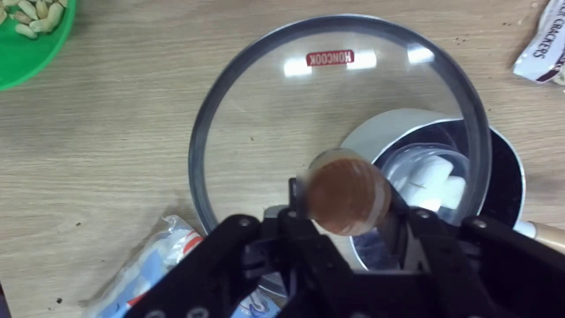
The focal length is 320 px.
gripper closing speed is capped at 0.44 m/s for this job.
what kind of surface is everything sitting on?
it's all on a light wood-grain surface, like a table or counter.

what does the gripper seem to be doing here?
moving a glass lid by its knob

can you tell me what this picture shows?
a black gripper holds a clear glass lid by its brown knob, partly over a pot with white pieces inside, with some snack packets and a green dish of peanuts nearby.

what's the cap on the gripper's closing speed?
0.44 m/s

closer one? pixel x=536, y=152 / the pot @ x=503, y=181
pot @ x=503, y=181

